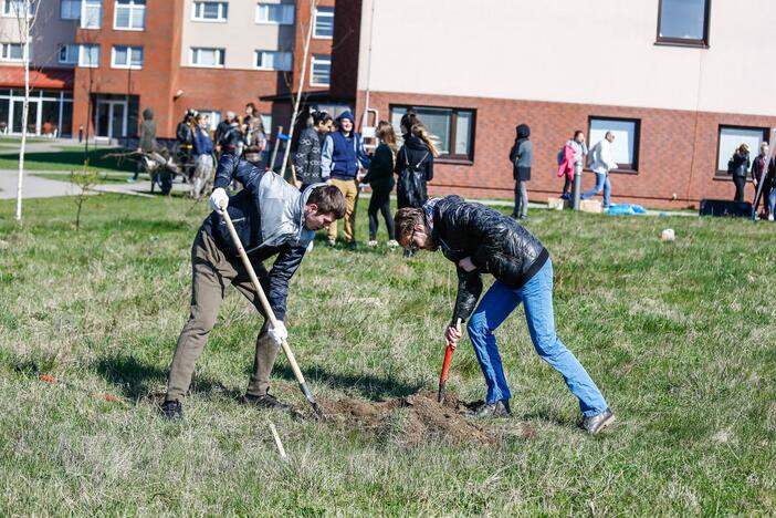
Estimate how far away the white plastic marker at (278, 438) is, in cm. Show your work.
Opposite edges: (270, 422), (284, 459)
Physical span across the line of sight ≈ 22.9 cm
Span in the image = √((284 − 270)² + (459 − 422)²) = 40 px
Focal length ≈ 1110 px
Depth = focal length × physical span / span in the image = 1110 × 22.9 / 40 = 635.5 cm
